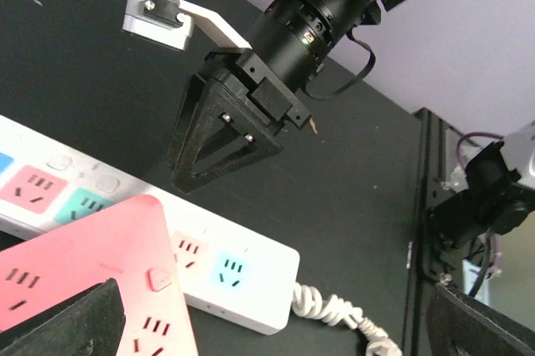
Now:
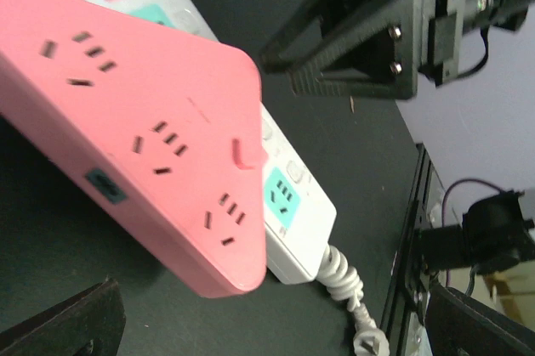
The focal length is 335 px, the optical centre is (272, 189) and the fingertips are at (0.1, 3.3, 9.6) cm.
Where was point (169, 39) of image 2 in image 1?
[75, 232]
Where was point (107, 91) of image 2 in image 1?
[37, 299]
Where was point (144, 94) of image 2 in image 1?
[64, 284]
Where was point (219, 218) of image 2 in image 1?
[145, 339]
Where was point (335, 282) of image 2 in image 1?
[317, 315]
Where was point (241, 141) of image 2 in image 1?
[153, 269]
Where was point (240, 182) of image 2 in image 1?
[159, 301]
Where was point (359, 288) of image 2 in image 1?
[347, 310]
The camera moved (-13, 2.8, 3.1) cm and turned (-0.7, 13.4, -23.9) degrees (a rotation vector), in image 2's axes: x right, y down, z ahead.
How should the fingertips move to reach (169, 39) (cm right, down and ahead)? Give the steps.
In image 1: (75, 232)
Lens distortion: small
Without the rotation = (75, 232) rotated by (0.7, -13.4, 23.9) degrees = (-48, 118)
Shift in x = -48 − 169 = -217 px
Pixels from centre = -48 − 272 = -320 px
Depth = (focal length × move right − pixels from centre × move ahead) / shift = (335 × (-13) − (-320) × 3.1) / (-217) = (-4355 − (-992)) / (-217) = -3363 / (-217) = 15.5 cm
Right of the camera = (x − centre x) × depth / focal length = (169 − 272) × 15.5 / 335 = -4.8 cm
Down from the camera = (y − centre y) × depth / focal length = (39 − 189) × 15.5 / 335 = -6.9 cm
Offset = (right, down, depth) − fingertips = (-4.8, -6.9, 15.5) − (0.1, 3.3, 9.6) = (-4.9, -10.2, 5.9) cm
Would closing now pinch that exact spot? no
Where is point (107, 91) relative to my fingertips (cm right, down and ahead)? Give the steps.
In image 1: (37, 299)
Lens distortion: small
Without the rotation = (37, 299) rotated by (0.7, -13.4, 23.9) degrees = (-137, 172)
Shift in x = -137 − 107 = -244 px
Pixels from centre = -137 − 272 = -409 px
Depth = (focal length × move right − pixels from centre × move ahead) / shift = (335 × (-13) − (-409) × 3.1) / (-244) = (-4355 − (-1267.9)) / (-244) = -3087.1 / (-244) = 12.7 cm
Right of the camera = (x − centre x) × depth / focal length = (107 − 272) × 12.7 / 335 = -6.3 cm
Down from the camera = (y − centre y) × depth / focal length = (91 − 189) × 12.7 / 335 = -3.7 cm
Offset = (right, down, depth) − fingertips = (-6.3, -3.7, 12.7) − (0.1, 3.3, 9.6) = (-6.4, -7.0, 3.1) cm
Would closing now pinch that exact spot? no
